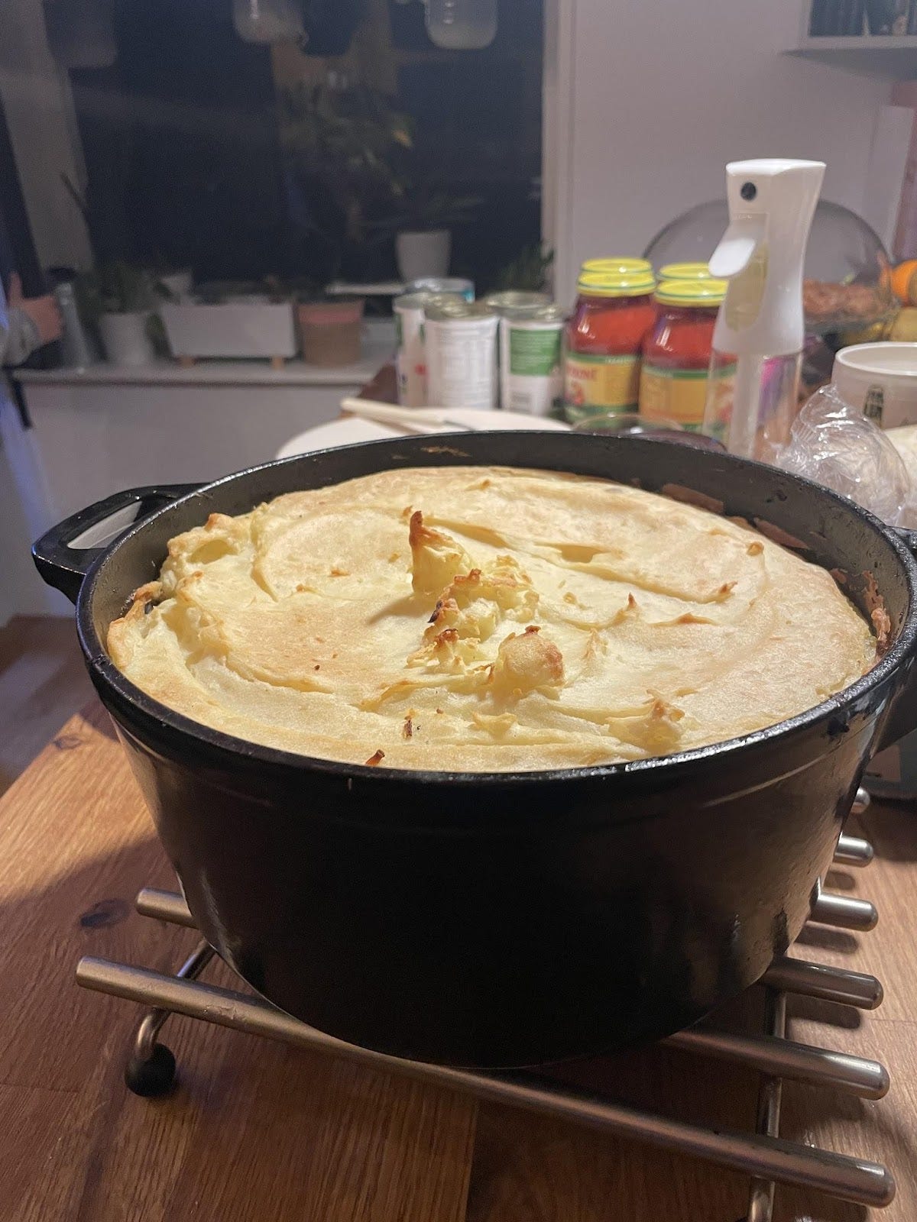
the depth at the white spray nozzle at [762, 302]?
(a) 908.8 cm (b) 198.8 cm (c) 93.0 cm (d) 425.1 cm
(c) 93.0 cm
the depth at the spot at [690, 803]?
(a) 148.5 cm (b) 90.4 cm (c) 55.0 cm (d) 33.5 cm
(c) 55.0 cm
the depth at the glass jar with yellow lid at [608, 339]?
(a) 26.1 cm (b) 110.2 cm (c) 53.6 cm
(b) 110.2 cm
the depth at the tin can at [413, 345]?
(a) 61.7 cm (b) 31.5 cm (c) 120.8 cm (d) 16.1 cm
(c) 120.8 cm
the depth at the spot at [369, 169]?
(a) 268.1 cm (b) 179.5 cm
(b) 179.5 cm
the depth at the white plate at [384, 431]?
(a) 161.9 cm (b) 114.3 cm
(b) 114.3 cm
